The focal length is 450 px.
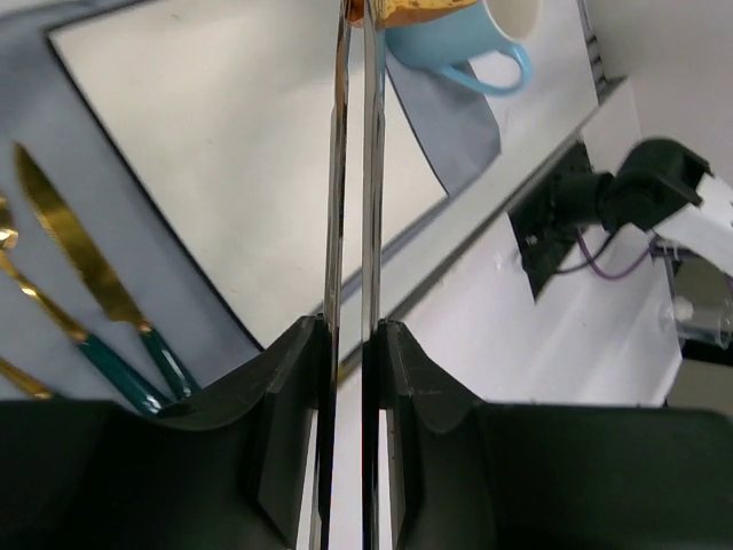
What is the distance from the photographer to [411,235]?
39.1cm

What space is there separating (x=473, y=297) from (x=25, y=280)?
36.9 cm

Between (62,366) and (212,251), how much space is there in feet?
0.333

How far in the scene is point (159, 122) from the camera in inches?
10.04

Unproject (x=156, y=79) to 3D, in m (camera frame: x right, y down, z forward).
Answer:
(-0.119, -0.113, 0.251)

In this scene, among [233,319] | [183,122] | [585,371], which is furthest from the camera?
[585,371]

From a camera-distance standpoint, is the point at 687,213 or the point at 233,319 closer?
the point at 233,319

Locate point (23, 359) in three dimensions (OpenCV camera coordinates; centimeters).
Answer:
(-17.6, 4.1, 22.8)

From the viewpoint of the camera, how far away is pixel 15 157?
22.2 centimetres

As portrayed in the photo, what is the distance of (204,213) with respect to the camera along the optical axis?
0.276 meters

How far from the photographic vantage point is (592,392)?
26.28 inches

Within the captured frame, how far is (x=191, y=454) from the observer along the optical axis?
0.158 feet

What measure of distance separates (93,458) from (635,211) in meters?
0.520

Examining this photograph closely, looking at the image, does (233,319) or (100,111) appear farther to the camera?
(233,319)

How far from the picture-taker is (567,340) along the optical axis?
604 mm

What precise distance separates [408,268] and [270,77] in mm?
194

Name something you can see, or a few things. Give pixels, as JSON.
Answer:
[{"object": "bread", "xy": [412, 10]}]

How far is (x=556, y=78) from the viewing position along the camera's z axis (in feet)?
1.826
